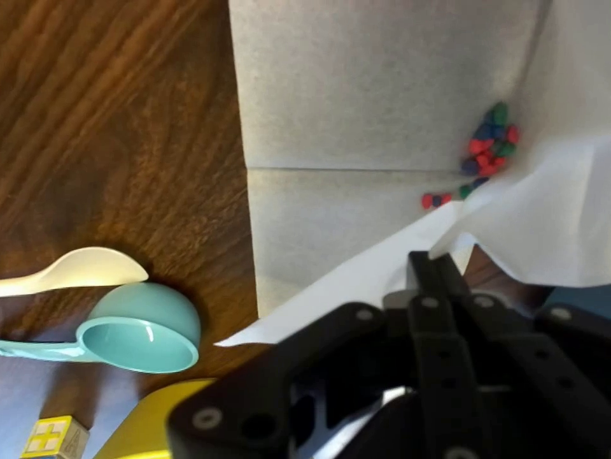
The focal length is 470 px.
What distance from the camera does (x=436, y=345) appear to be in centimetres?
9.7

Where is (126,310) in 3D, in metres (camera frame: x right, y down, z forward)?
(-0.090, 0.041, 0.244)

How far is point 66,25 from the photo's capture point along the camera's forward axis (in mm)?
178

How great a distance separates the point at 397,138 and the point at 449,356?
0.447ft

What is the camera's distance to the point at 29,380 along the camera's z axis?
345mm

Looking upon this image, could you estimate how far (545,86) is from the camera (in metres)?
0.182

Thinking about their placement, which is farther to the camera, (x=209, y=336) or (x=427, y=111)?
(x=209, y=336)

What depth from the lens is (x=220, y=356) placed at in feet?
1.081

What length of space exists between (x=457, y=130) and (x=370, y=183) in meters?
0.048

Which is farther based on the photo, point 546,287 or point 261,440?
point 546,287

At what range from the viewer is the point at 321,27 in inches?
6.99

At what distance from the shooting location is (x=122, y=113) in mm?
202

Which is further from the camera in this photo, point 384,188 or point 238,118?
point 384,188

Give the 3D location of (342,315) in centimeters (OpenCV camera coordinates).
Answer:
(1.0, 2.2, 11.8)

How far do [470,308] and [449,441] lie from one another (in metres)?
0.057

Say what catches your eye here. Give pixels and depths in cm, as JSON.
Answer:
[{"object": "substance", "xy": [490, 145], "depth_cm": 20.8}]

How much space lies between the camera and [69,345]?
10.76 inches

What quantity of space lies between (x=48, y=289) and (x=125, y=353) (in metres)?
0.056
